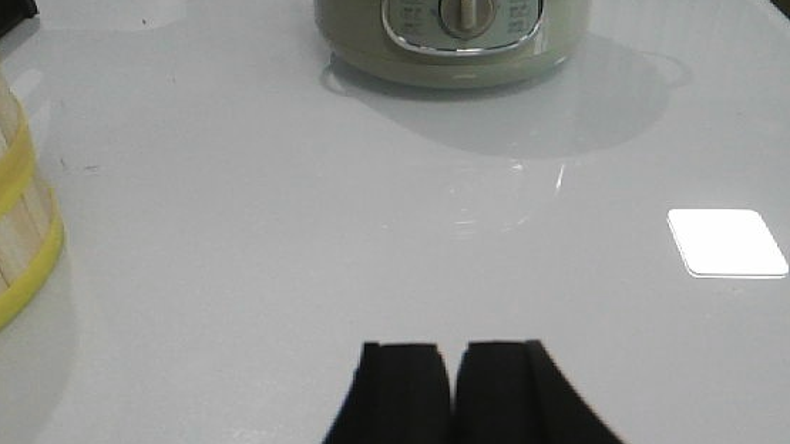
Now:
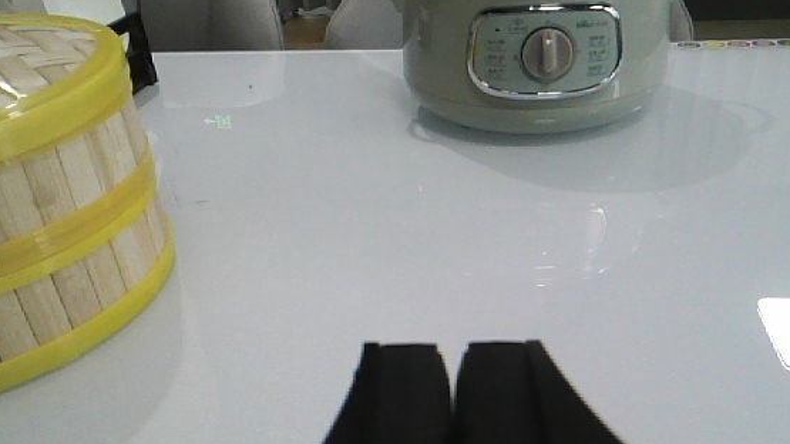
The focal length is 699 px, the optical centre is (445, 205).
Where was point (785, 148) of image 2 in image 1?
[700, 107]
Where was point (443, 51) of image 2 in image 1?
[356, 0]
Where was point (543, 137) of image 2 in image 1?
[462, 90]
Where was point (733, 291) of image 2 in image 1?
[645, 269]
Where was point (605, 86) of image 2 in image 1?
[526, 42]
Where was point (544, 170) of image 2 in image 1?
[463, 130]
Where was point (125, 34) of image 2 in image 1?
out of view
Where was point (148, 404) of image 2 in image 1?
[38, 416]
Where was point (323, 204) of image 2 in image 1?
[229, 170]
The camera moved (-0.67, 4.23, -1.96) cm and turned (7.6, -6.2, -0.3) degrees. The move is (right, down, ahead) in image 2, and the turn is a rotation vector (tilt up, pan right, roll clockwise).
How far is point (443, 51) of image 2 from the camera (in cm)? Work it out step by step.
Same point in image 1: (356, 0)
Lens distortion: small
Without the rotation = (356, 0) rotated by (-7.6, 6.2, 0.3) degrees = (434, 98)
Shift in y = 98 - 51 = 47 px
Pixels from centre = 98 - 205 = -107 px
Depth = (focal length · move down - pixels from centre · move ahead) / shift = (699 · 4.23 - (-107) · (-1.96)) / 47 = (2956.77 - 209.72) / 47 = 2747.05 / 47 = 58.4 cm
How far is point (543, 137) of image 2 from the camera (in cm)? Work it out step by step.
Same point in image 1: (462, 90)
Lens distortion: small
Without the rotation = (462, 90) rotated by (-7.6, 6.2, 0.3) degrees = (538, 184)
Shift in y = 184 - 137 = 47 px
Pixels from centre = 184 - 205 = -21 px
Depth = (focal length · move down - pixels from centre · move ahead) / shift = (699 · 4.23 - (-21) · (-1.96)) / 47 = (2956.77 - 41.16) / 47 = 2915.61 / 47 = 62.0 cm
